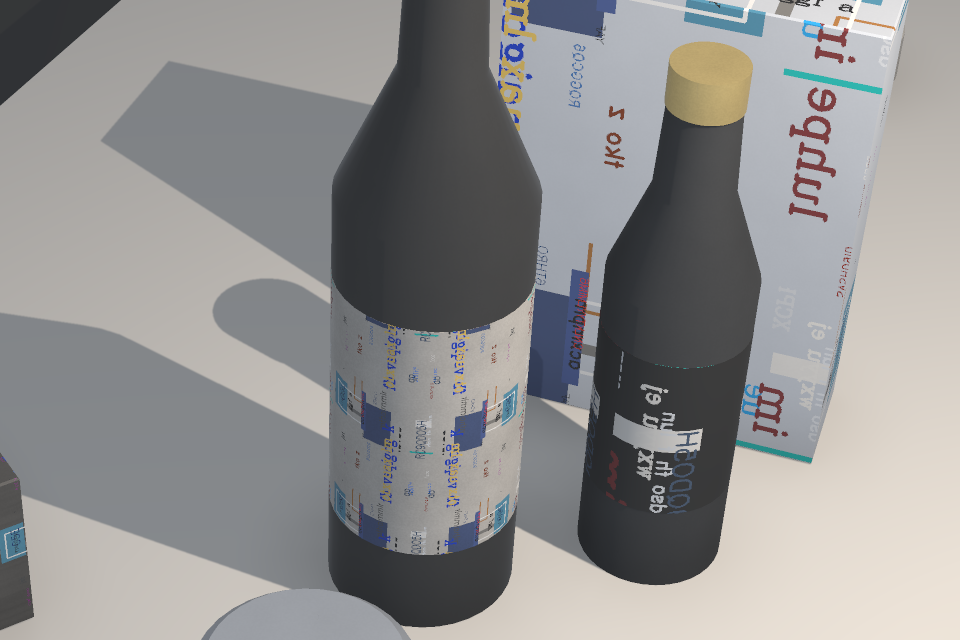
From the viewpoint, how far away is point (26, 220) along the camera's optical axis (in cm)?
108.0

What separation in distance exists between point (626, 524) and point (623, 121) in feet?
0.54

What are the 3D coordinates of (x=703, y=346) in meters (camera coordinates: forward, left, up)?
(0.825, -0.084, -0.010)

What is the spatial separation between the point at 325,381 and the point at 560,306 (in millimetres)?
116

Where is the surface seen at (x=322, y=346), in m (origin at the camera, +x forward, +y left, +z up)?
(1.014, 0.073, -0.012)

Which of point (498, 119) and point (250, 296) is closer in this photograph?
point (498, 119)

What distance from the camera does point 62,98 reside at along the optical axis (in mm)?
1169

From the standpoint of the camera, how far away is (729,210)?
0.81 m

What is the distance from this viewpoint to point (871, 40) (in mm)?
836

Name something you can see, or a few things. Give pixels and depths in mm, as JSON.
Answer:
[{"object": "bottle", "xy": [674, 338], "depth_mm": 822}]

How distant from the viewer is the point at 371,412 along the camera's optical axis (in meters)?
0.81

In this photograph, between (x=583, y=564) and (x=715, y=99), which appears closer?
(x=715, y=99)

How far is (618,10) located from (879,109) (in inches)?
4.29

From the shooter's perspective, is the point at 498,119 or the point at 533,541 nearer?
the point at 498,119

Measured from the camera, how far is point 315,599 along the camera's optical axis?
73.2 centimetres

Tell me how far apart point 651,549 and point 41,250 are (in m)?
0.35

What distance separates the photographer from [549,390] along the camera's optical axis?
0.99m

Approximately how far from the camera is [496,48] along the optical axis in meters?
1.23
